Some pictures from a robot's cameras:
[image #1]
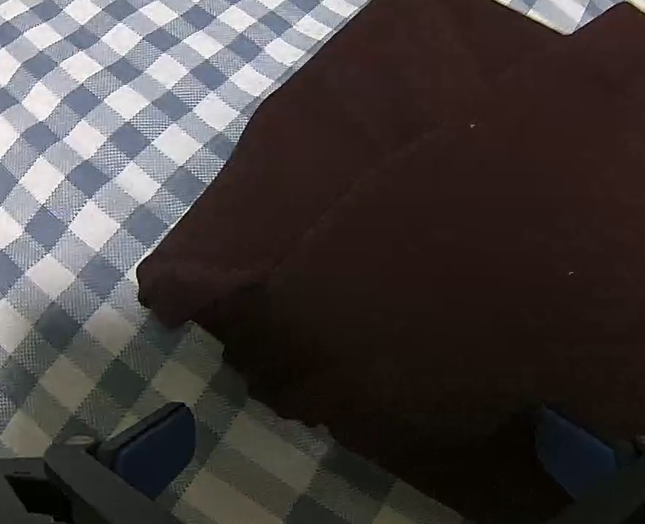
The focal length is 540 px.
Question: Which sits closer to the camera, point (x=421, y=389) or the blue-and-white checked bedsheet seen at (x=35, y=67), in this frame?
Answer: point (x=421, y=389)

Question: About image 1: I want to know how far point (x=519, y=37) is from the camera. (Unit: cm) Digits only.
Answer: 26.5

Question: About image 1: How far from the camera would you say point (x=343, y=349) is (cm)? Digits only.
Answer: 16.6

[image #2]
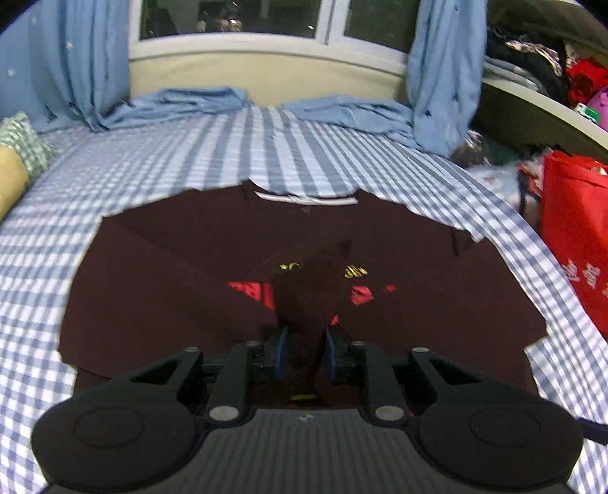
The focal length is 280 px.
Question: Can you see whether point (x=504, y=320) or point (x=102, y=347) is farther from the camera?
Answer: point (x=504, y=320)

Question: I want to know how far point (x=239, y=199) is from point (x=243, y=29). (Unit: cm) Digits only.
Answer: 97.6

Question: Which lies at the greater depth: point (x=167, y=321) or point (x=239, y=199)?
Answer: point (x=239, y=199)

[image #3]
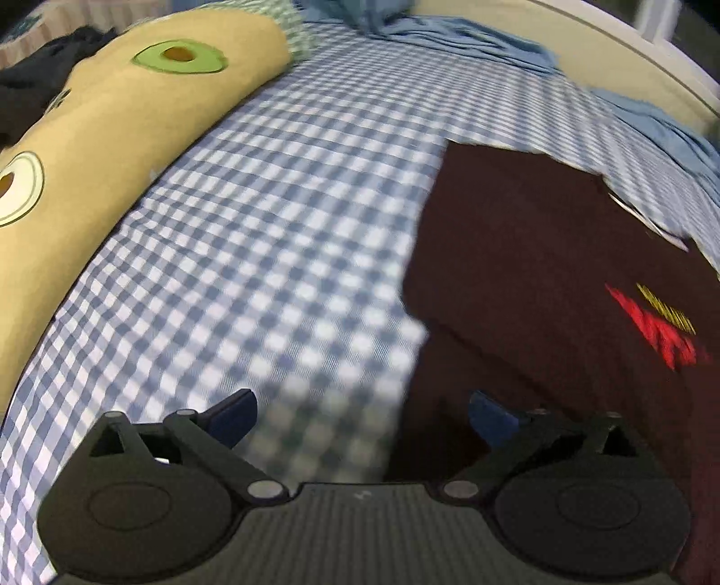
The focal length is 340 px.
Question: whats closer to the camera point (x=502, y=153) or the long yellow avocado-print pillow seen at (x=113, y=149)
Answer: long yellow avocado-print pillow seen at (x=113, y=149)

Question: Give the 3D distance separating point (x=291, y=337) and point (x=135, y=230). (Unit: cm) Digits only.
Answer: 23.0

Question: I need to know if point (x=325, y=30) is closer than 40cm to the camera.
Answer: No.

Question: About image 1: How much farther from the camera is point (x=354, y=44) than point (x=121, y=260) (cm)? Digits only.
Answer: 6.2

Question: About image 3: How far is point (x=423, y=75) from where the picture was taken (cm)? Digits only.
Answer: 54.4

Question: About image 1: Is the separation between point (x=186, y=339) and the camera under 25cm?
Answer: Yes.

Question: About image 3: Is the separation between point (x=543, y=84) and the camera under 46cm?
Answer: No.

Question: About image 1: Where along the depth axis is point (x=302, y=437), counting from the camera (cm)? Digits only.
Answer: 16.8

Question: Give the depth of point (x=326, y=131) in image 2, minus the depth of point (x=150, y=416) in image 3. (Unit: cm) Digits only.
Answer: 62.3

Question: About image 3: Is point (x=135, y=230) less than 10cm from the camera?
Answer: No.

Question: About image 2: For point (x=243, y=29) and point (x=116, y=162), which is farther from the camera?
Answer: point (x=243, y=29)

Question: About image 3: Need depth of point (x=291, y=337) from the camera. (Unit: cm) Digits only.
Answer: 25.1

